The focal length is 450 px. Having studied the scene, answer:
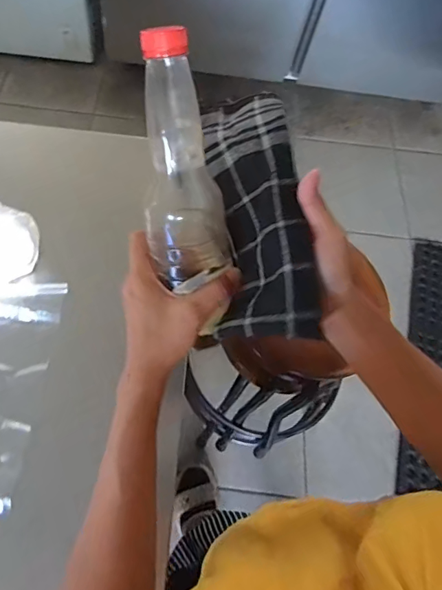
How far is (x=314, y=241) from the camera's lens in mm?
337

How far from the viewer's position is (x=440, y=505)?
30.6cm

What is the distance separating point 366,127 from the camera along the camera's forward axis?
5.599 ft

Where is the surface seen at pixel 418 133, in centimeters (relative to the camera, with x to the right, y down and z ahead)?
(75.9, -63.5, 172.2)

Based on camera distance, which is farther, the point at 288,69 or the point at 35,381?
the point at 288,69

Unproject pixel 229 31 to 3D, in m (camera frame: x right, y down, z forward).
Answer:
(0.038, -0.972, 1.508)

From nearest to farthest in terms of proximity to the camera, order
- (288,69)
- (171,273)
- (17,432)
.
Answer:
(171,273)
(17,432)
(288,69)

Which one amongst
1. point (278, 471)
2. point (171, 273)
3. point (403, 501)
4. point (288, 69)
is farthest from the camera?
point (288, 69)

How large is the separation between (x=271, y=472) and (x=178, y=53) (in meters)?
1.174

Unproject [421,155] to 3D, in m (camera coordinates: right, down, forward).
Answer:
(0.765, -0.545, 1.729)

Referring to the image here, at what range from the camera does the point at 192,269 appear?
434 mm

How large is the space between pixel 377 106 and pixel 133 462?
1709 millimetres

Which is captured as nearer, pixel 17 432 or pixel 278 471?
pixel 17 432

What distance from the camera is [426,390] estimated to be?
1.214 feet

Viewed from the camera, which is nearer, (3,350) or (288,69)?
(3,350)

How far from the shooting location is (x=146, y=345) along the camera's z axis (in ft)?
1.207

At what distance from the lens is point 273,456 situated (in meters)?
1.296

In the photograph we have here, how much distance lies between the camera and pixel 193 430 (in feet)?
4.259

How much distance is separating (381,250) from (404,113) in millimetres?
598

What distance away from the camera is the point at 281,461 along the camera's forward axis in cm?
129.6

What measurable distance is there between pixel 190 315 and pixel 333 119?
5.203 feet

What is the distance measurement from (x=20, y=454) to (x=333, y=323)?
344mm

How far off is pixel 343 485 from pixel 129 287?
1095 millimetres
